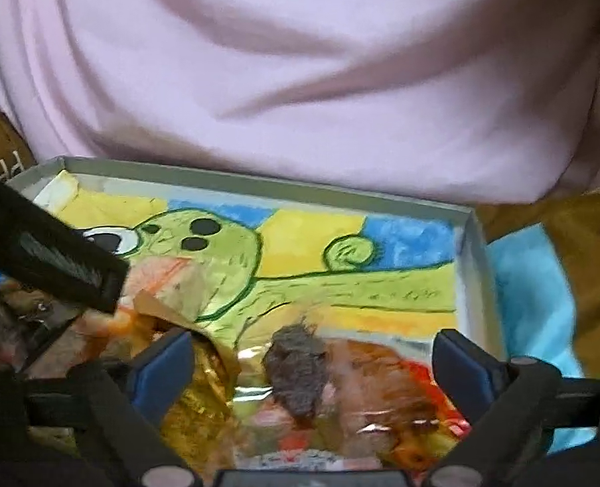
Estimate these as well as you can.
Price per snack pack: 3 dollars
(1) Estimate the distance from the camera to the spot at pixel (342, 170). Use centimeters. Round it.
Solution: 38 centimeters
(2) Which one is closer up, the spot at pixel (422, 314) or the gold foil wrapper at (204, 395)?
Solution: the gold foil wrapper at (204, 395)
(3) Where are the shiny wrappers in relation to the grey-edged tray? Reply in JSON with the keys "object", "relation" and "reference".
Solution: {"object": "shiny wrappers", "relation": "in", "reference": "grey-edged tray"}
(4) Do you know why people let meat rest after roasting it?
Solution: Resting lets the juices settle back through the meat, so less runs out when it is cut.
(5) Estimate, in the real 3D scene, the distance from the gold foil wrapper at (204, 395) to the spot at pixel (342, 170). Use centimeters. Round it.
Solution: 24 centimeters
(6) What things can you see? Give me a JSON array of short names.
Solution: ["grey-edged tray", "painting of a green creature", "gold foil wrapper", "clear plastic packaging", "dark clump", "pale pink fabric", "light blue cloth", "black gripper jaws"]
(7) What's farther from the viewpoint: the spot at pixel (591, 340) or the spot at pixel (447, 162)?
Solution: the spot at pixel (447, 162)
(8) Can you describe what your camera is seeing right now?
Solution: A gripper is over a grey-edged tray with a painted green cartoon creature on a yellow and blue background, holding shiny wrappers and a dark clump, with pale pink fabric behind it.
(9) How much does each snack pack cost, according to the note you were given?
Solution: 3 dollars
